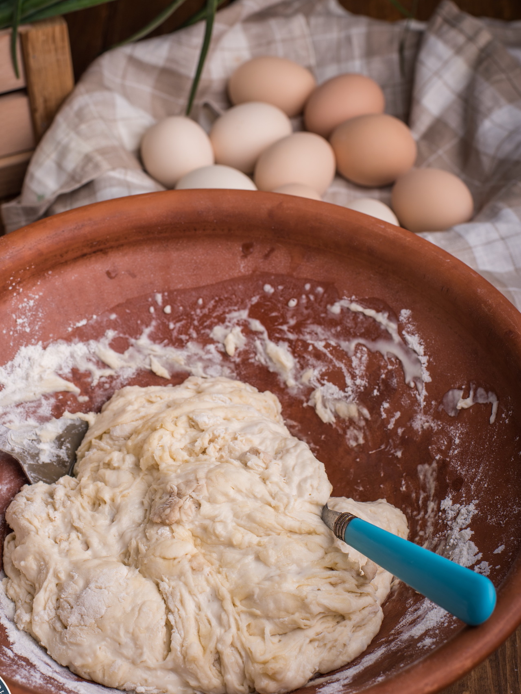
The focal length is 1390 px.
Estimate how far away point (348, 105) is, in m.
0.90
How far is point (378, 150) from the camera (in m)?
0.87
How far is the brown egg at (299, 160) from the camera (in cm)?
85.2
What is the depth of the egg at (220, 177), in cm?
83.3
